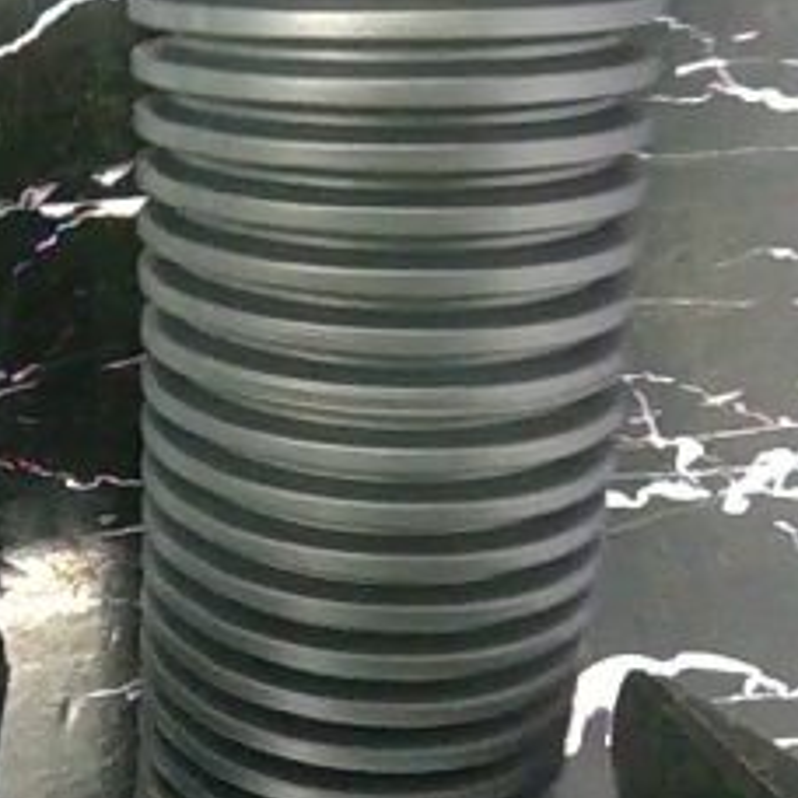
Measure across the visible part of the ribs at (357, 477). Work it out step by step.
Real size ≈ 4.2 cm
Opposite edges: (145, 477), (607, 477)
Size in the image = 607 - 145 = 462 px
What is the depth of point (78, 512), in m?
0.16
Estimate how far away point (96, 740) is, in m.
0.17
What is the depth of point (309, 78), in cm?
10.4
